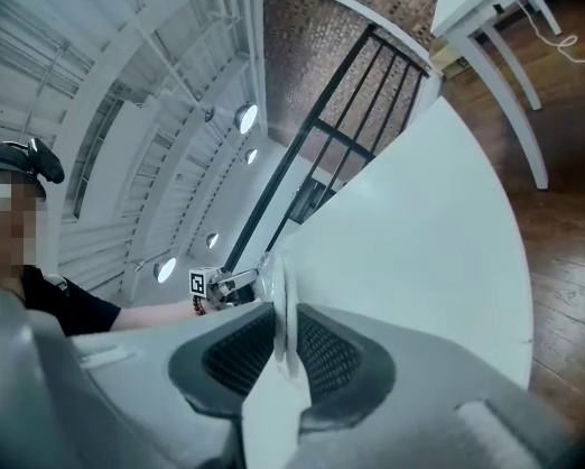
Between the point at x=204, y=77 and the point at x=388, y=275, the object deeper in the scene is the point at x=204, y=77.
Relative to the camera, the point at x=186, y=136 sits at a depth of 2.41 m.
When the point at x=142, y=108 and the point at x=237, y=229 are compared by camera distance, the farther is the point at x=237, y=229.
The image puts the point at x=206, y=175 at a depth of 4.33 m.
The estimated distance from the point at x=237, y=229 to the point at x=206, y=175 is 1.98 m.
